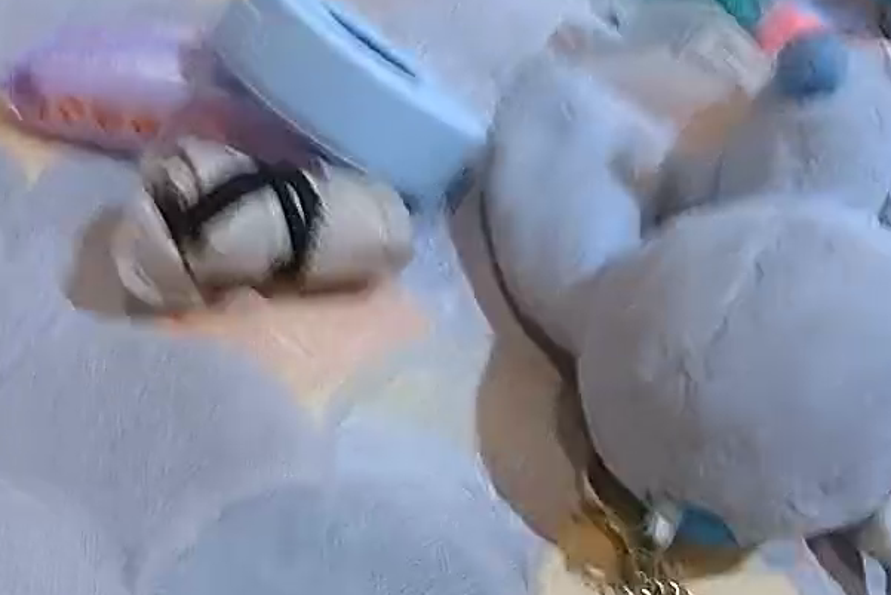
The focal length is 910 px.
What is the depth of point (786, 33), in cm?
30.3
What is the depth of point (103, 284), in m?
0.18
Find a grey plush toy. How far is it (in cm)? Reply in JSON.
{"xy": [752, 282], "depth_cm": 14.6}
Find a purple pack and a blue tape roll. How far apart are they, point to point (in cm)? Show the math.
Purple pack: pixel (114, 89), depth ≈ 19.4 cm
Blue tape roll: pixel (337, 74), depth ≈ 17.5 cm
Offset in the image plane ≈ 5.4 cm
Depth offset = 19.4 − 17.5 = 1.9 cm
Distance = √(offset in the image plane² + depth offset²) = √(5.4² + 1.9²) = 5.7 cm
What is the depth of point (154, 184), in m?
0.16
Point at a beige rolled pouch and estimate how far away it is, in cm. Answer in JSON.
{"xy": [248, 223], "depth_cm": 16.4}
